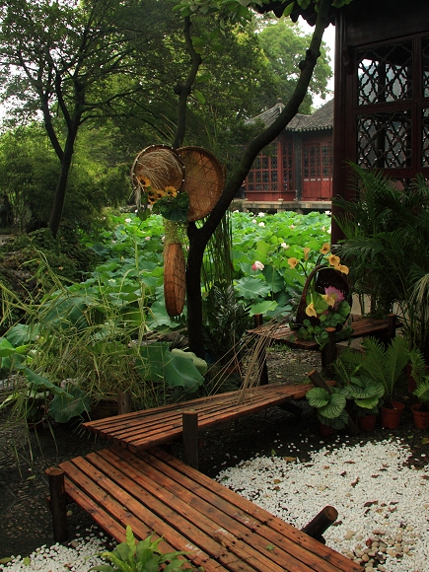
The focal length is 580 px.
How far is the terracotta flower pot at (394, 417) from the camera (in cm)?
324.5
